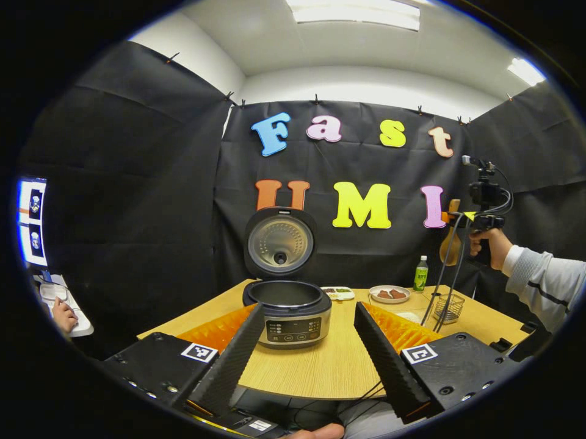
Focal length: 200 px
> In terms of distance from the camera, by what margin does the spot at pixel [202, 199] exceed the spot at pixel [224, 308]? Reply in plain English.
Estimated 44.8 cm.
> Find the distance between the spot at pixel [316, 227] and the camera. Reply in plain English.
Roughly 53.3 cm.
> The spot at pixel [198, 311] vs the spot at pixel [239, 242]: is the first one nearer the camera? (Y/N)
Y.
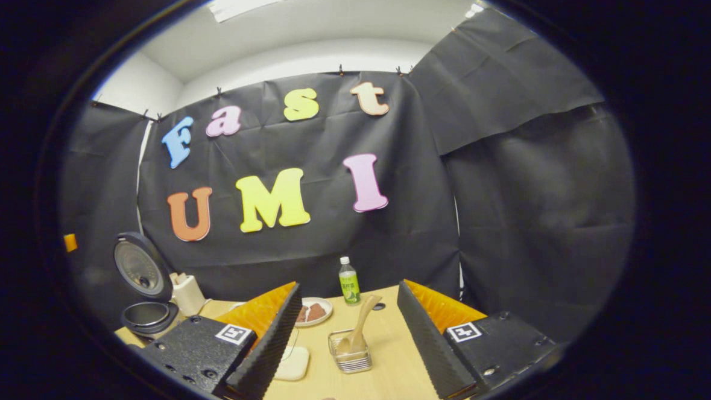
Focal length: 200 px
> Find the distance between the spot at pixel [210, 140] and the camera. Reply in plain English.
Roughly 85.3 cm.
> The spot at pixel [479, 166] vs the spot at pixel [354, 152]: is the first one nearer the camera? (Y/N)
Y.
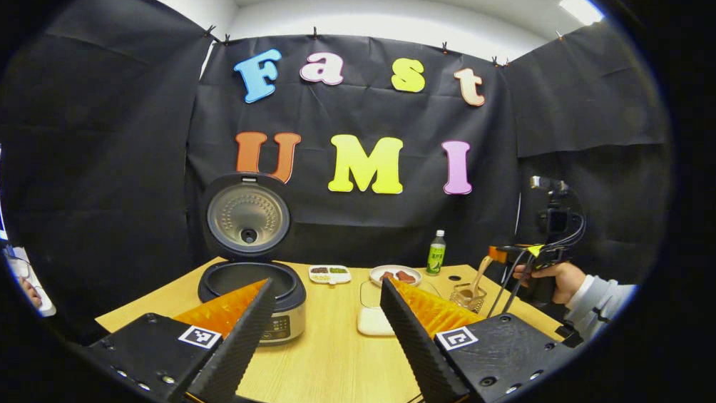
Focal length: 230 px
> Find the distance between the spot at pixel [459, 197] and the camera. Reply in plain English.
Roughly 98.5 cm.
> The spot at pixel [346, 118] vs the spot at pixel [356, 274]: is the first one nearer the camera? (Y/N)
N.
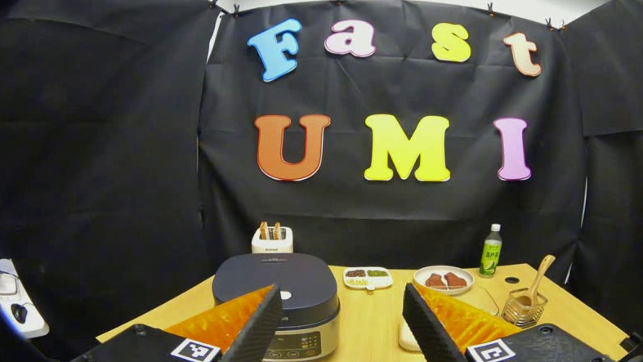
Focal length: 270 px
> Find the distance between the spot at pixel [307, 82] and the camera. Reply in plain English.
Roughly 98.3 cm.
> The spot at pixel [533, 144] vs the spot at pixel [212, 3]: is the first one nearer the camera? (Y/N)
Y.
